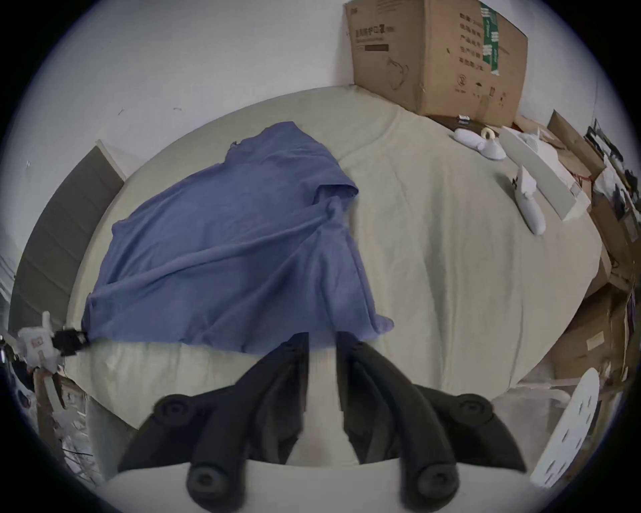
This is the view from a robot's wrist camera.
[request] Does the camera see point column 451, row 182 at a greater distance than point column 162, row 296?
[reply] Yes
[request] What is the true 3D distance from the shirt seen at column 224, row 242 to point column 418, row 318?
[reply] About 234 millimetres
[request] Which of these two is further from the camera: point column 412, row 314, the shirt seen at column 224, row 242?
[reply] The shirt seen at column 224, row 242
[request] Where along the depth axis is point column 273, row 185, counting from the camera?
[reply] About 265 millimetres
